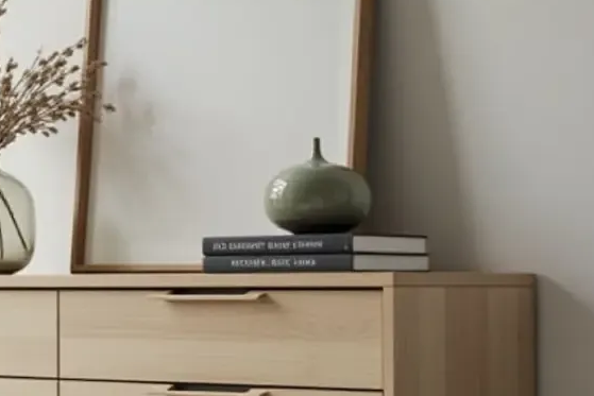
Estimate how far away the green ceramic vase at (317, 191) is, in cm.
259.8
